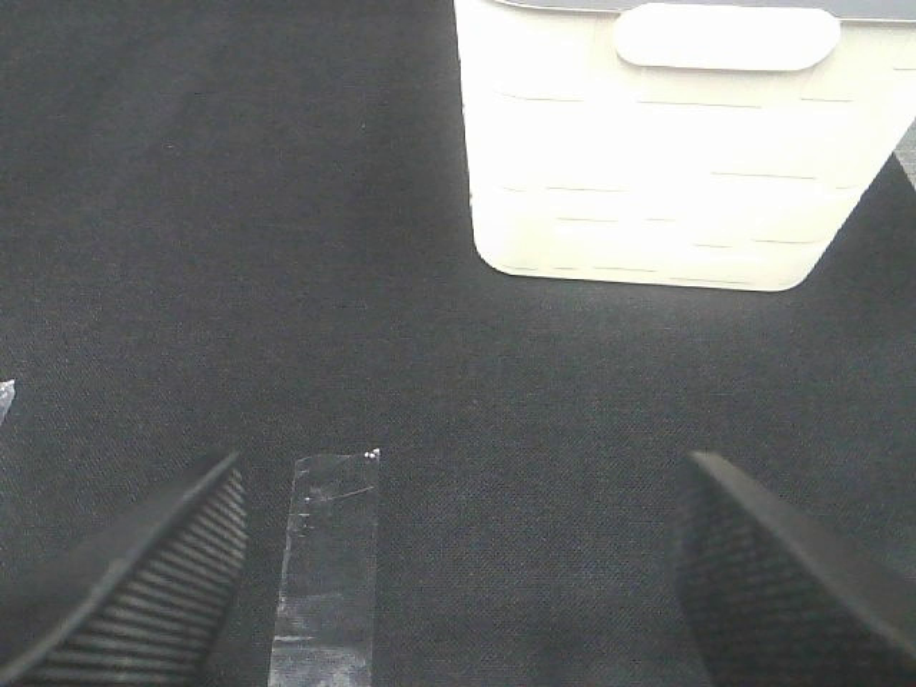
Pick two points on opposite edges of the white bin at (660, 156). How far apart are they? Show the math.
Physical size ≈ 19.9 cm
Edge pixels: (465, 145), (896, 145)
Size in pixels = 896 − 465 = 431 px
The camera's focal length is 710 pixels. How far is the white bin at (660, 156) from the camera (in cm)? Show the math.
Depth = focal length × physical size / size in pixels = 710 × 19.9 / 431 = 32.8 cm
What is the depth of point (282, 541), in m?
0.341
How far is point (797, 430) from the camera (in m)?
0.378
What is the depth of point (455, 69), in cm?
56.1
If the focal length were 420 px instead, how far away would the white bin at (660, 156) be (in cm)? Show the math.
Depth = focal length × physical size / size in pixels = 420 × 19.9 / 431 = 19.4 cm
